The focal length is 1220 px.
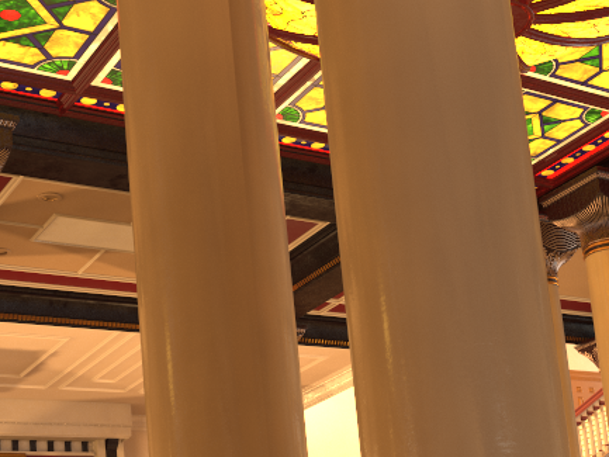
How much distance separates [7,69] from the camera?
26.3 ft

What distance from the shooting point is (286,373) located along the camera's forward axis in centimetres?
270

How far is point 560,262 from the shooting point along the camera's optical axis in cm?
1026

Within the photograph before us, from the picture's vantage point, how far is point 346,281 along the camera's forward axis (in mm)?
2095

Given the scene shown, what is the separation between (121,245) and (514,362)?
30.0ft

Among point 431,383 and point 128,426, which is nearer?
point 431,383

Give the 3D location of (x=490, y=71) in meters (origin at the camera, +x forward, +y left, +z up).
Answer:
(2.11, -0.31, 0.26)

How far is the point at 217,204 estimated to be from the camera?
277cm

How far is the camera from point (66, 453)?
16.0 metres

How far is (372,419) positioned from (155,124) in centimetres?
114

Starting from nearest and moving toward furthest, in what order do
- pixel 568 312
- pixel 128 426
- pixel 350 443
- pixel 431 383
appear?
1. pixel 431 383
2. pixel 568 312
3. pixel 128 426
4. pixel 350 443

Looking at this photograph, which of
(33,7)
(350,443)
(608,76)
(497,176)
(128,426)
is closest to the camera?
(497,176)

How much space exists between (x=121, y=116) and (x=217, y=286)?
6.13m

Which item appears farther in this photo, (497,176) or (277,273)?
(277,273)

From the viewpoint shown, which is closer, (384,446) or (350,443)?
(384,446)

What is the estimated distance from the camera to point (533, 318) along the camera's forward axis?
197 cm

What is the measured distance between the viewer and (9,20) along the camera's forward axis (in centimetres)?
753

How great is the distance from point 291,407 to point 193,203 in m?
0.50

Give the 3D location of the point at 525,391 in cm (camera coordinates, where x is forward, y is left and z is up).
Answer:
(190, -35, -25)

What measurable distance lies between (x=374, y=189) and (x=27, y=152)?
21.9 ft

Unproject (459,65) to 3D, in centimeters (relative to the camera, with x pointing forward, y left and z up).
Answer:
(209, -25, 26)

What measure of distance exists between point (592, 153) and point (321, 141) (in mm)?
2293

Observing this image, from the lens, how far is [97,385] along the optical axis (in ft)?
50.4
